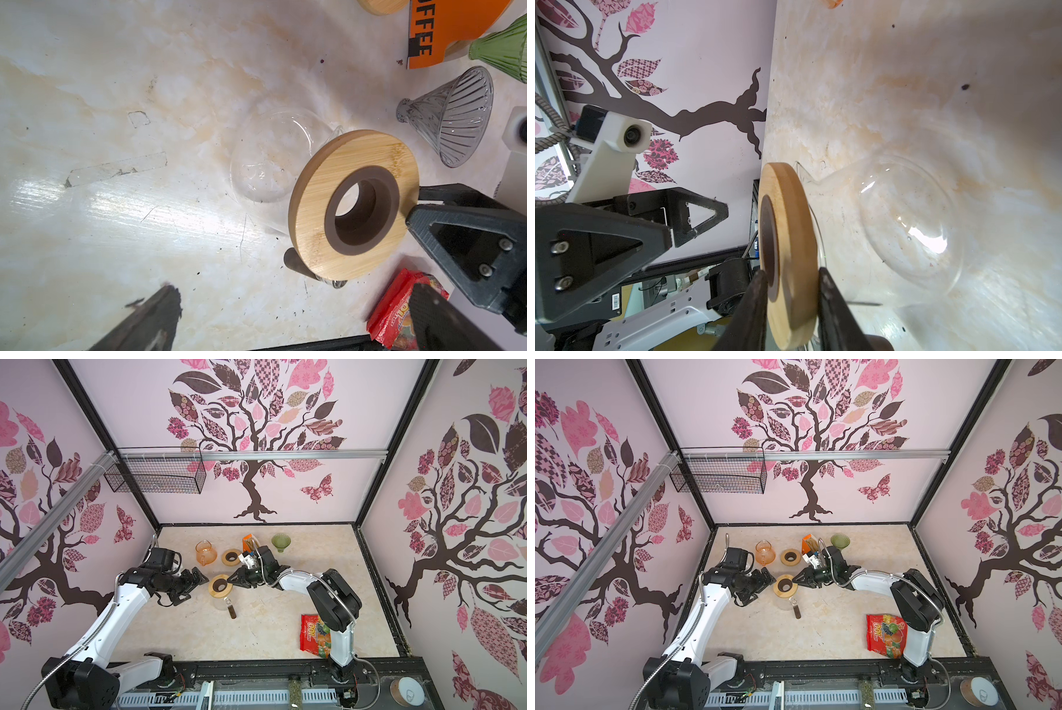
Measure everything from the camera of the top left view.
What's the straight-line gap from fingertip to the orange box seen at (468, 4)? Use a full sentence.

The gap from the gripper tips to the orange box seen at (468, 4) is around 315 mm.

